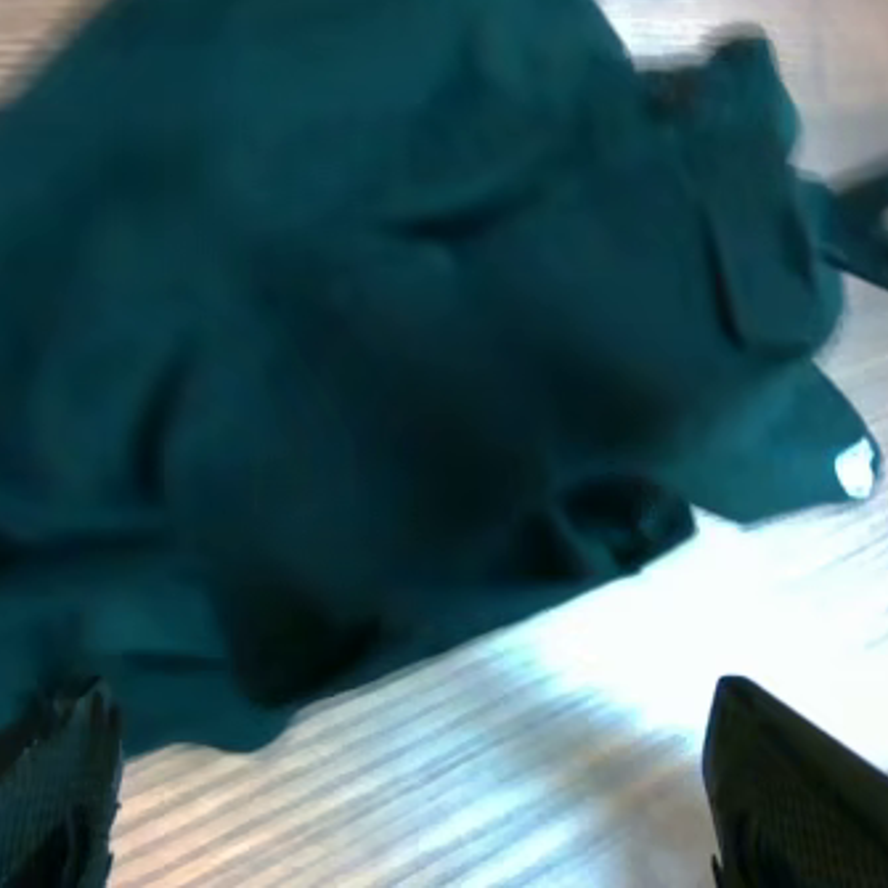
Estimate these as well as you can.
is the gripper right of the green cloth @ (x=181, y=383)
(Y/N)
Y

